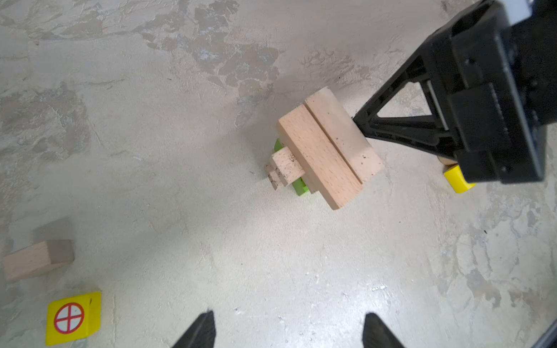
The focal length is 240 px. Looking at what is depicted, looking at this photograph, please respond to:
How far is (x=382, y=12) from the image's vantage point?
35.6cm

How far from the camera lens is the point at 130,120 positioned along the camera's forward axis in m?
0.266

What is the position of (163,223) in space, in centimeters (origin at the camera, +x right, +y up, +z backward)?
(-11.4, -4.6, -24.7)

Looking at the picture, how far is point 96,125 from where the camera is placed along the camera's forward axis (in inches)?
10.23

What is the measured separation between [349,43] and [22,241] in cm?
41.7

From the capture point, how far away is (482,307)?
10.77 inches

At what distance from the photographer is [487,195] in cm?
30.8

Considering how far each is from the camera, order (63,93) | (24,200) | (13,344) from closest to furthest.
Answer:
1. (13,344)
2. (24,200)
3. (63,93)

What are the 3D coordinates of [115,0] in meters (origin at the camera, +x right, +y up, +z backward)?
(-0.198, 0.199, -0.296)

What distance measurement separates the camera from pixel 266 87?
298 millimetres

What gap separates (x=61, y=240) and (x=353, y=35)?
0.401 meters

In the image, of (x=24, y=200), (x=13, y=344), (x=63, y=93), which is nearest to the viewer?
(x=13, y=344)

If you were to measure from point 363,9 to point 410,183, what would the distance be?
253 mm

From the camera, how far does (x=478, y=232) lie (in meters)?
0.294

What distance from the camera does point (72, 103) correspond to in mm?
261

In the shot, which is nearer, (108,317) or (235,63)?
(108,317)

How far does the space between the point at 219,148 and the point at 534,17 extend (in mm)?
250

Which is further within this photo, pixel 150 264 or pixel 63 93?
pixel 63 93

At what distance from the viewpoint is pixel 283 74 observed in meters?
0.306

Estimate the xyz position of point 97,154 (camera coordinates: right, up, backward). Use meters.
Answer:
(-0.184, 0.019, -0.253)

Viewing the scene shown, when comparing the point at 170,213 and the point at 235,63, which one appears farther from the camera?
the point at 235,63

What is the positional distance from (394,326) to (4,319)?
35.6 centimetres

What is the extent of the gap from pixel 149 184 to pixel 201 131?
7.4 centimetres
